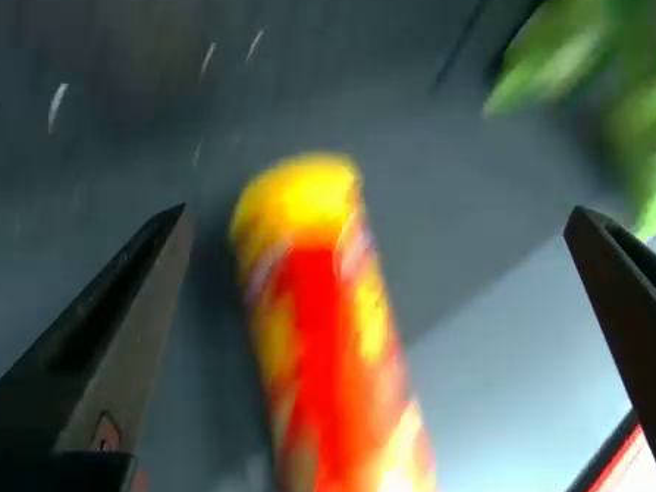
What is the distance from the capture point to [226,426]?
0.781 ft

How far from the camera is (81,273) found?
24.9 centimetres

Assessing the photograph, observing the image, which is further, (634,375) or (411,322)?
(411,322)

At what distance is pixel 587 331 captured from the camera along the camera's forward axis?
319 millimetres

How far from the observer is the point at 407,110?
14.16 inches

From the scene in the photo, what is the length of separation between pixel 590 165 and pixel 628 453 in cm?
22.3

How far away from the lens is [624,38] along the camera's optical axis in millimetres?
365

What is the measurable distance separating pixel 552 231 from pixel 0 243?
33.8 centimetres

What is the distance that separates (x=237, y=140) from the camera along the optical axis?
0.905 ft

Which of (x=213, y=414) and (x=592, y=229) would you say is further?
(x=213, y=414)

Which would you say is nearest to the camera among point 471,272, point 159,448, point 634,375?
point 634,375

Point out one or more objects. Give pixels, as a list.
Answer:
- can (319, 344)

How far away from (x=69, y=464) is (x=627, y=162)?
0.46 m

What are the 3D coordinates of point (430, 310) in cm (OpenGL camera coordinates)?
(6.1, -3.9, -29.3)

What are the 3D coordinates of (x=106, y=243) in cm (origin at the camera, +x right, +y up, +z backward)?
(-11.7, 0.1, -25.9)

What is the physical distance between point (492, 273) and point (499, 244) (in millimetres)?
25

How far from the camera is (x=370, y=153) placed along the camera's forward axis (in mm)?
333

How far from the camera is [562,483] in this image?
26.6 cm
